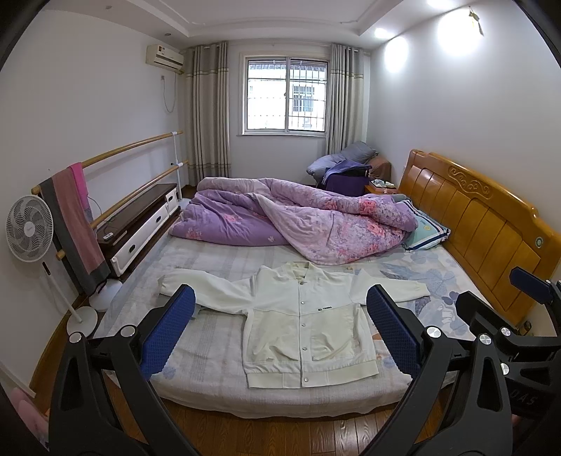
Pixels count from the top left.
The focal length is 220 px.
From the lens, the mattress at (210, 368) is about 0.61 metres away.
Between the point at (355, 376) and the point at (128, 166), the one more in the foreground is the point at (355, 376).
The distance from the camera to the point at (152, 114) is 2.32 metres.
In this image, the depth of the point at (270, 60) is roughly 2.87 metres.
As the crow flies, the mattress at (210, 368) to the point at (355, 376) is 0.52 metres.
For the point at (447, 245) versus the point at (129, 115), the deeper object is the point at (129, 115).
From the point at (270, 60) to the point at (128, 166) it is 2.80 metres.
